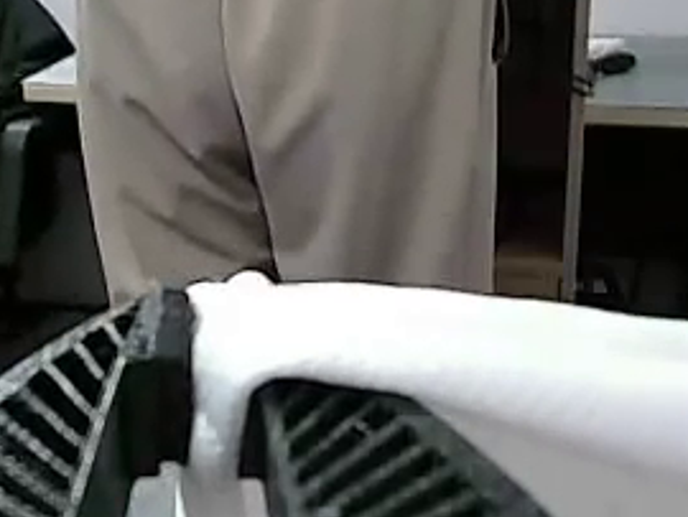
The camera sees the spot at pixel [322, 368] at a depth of 4.8 inches.
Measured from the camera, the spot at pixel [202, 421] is 4.9 inches away.
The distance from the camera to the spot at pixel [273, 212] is 35.2 inches.
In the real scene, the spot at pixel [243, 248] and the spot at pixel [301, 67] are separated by 7.2 inches, point to point.
